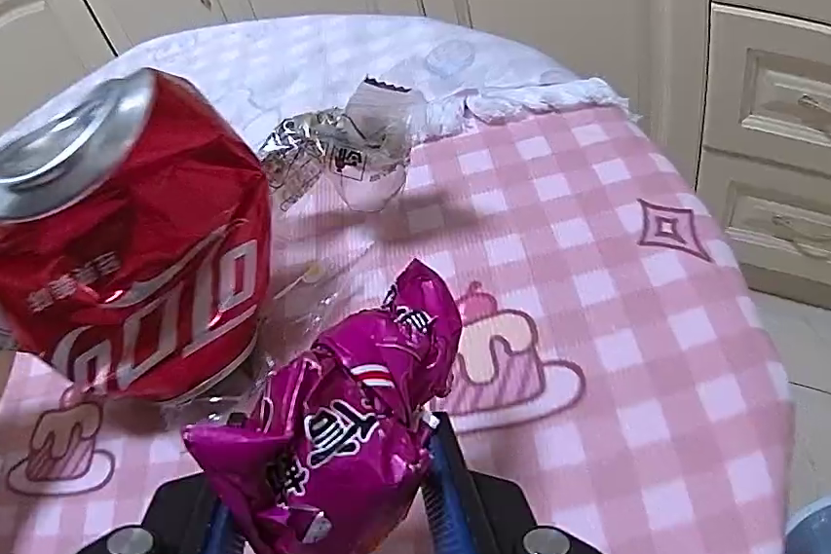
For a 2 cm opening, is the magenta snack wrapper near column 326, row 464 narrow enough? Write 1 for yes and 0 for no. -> 0
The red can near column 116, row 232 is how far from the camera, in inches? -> approximately 6.0 in
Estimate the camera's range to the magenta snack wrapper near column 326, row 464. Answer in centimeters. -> approximately 9.6 cm
